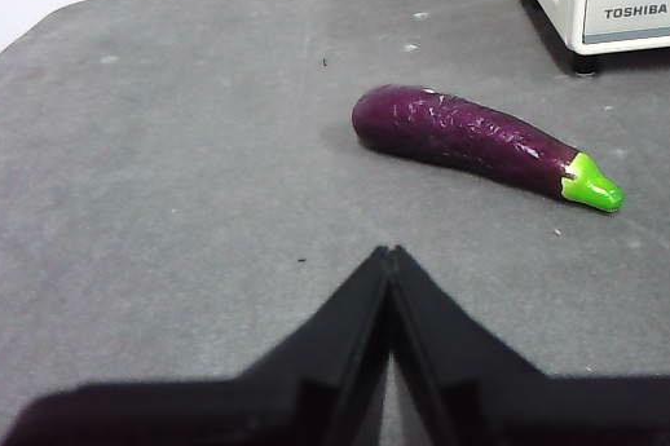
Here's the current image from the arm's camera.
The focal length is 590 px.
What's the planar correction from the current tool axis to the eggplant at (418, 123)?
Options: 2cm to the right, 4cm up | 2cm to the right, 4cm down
2cm to the right, 4cm down
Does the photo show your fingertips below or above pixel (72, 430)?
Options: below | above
above
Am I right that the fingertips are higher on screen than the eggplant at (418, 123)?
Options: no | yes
no
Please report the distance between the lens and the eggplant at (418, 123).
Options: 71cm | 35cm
35cm
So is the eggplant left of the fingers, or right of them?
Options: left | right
right
